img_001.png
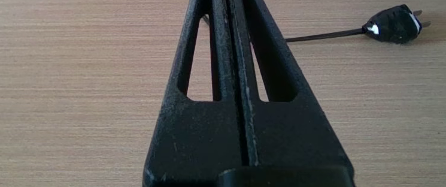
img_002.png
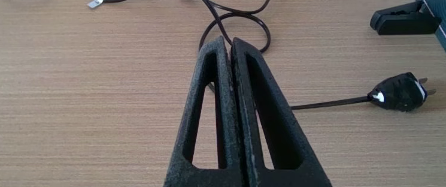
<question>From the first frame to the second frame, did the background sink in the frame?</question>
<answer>yes</answer>
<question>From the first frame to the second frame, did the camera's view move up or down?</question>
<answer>up</answer>
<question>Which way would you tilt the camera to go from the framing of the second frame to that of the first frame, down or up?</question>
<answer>down</answer>
